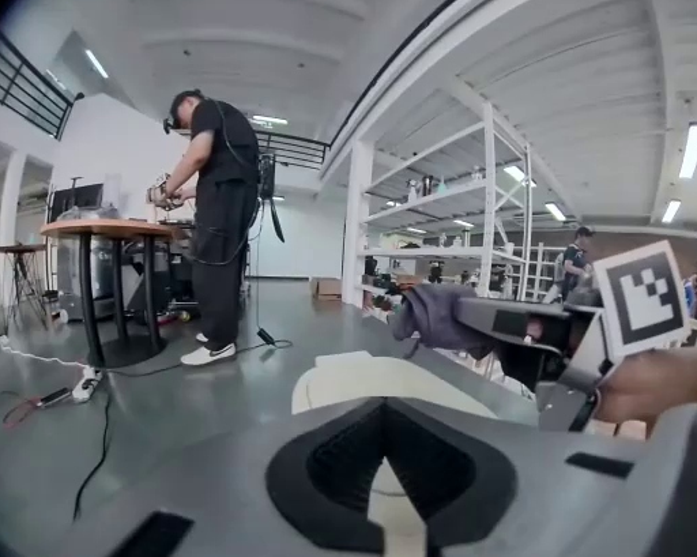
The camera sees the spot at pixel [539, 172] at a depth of 231.8 cm.
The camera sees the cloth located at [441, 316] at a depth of 19.5 cm.
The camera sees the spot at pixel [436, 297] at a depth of 20.2 cm.
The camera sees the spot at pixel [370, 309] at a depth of 287.3 cm.
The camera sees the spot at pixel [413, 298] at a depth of 21.5 cm.
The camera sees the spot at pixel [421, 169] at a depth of 181.2 cm.
